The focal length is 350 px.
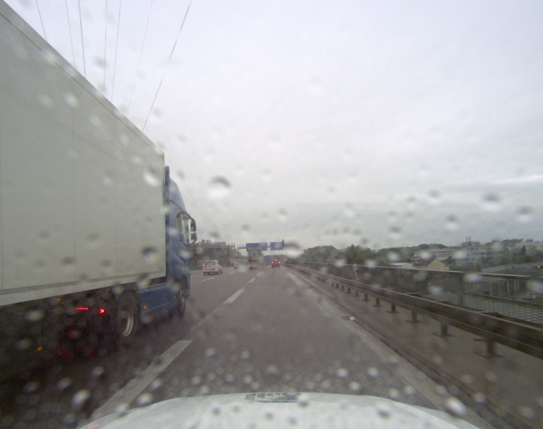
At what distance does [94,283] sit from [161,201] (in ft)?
12.4

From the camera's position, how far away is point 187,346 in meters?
6.16

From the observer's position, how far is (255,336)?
6893mm

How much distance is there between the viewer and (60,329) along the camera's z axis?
3637mm

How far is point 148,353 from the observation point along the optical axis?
224 inches

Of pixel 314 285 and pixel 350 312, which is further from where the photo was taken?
pixel 314 285

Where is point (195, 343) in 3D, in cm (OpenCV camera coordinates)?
(-143, 239, 634)

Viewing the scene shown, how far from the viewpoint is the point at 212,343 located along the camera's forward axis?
251 inches

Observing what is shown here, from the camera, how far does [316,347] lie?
582 centimetres

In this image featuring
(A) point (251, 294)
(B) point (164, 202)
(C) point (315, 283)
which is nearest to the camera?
(B) point (164, 202)

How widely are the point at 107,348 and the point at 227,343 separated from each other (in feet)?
8.11

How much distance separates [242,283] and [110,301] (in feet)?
58.2

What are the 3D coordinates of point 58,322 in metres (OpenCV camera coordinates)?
(-2.25, 1.12, 3.56)

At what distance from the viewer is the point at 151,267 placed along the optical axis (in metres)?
7.39

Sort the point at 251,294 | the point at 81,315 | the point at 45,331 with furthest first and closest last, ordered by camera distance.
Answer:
the point at 251,294 > the point at 81,315 > the point at 45,331

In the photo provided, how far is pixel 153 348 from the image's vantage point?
237 inches

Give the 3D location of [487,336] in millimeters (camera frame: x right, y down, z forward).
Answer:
(2659, 1482, 4185)

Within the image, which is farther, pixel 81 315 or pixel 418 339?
pixel 418 339

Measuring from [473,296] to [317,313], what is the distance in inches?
164

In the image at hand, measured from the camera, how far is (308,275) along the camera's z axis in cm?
2952

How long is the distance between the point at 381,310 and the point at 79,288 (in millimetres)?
7292

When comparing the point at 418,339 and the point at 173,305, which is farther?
the point at 173,305

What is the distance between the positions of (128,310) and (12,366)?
2892 millimetres
